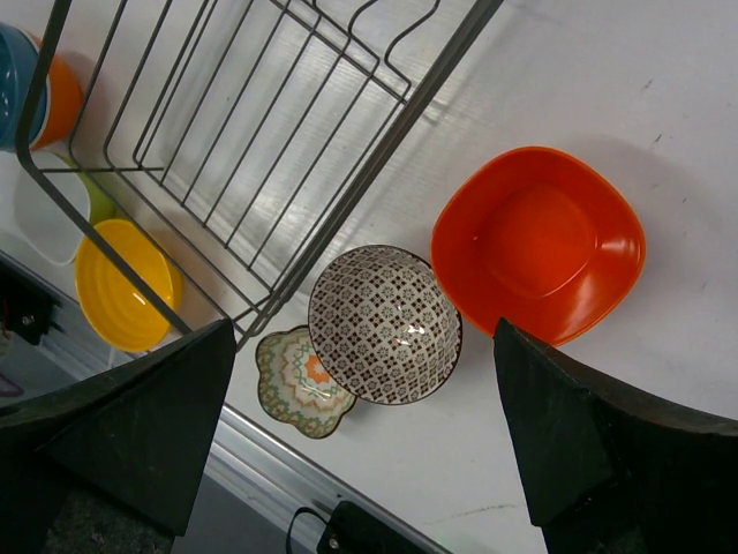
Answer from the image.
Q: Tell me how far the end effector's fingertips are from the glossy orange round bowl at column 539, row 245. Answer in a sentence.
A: The gap from the gripper tips to the glossy orange round bowl at column 539, row 245 is around 0.221 m.
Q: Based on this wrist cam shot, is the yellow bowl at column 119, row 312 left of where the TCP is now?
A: Yes.
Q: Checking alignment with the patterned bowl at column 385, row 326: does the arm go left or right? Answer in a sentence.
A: The lateral correction needed for the patterned bowl at column 385, row 326 is to the right.
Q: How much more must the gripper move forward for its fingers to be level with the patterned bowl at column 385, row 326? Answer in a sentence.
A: Measured along the approach axis, the fingertips are short of the patterned bowl at column 385, row 326 by 0.113 m.
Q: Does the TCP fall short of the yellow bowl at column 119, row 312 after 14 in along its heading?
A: No.
